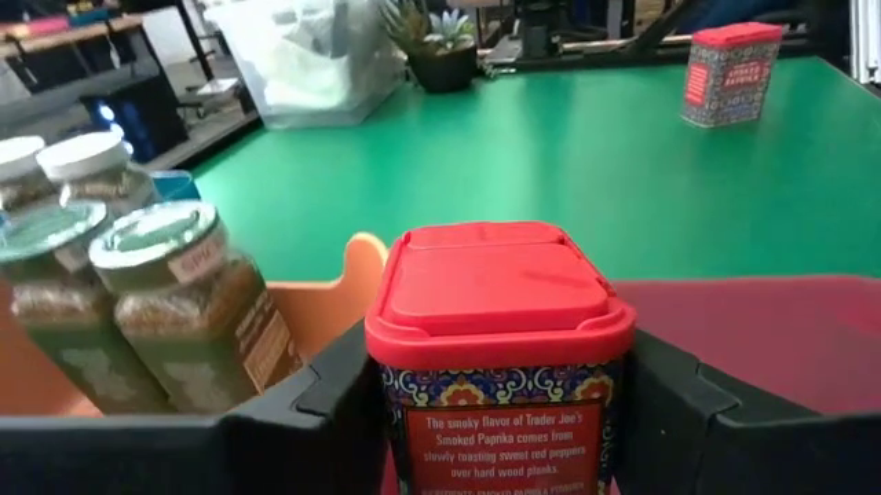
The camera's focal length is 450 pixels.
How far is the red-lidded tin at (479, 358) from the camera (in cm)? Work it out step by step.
Real size ≈ 3.9 cm
Edge pixels: (375, 358), (621, 358)
Apparent size = 621 - 375 = 246 px
Depth = focal length · real size / apparent size = 450 · 3.9 / 246 = 7.1 cm
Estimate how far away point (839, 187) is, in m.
0.353
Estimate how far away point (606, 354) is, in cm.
6.9
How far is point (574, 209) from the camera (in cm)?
36.6
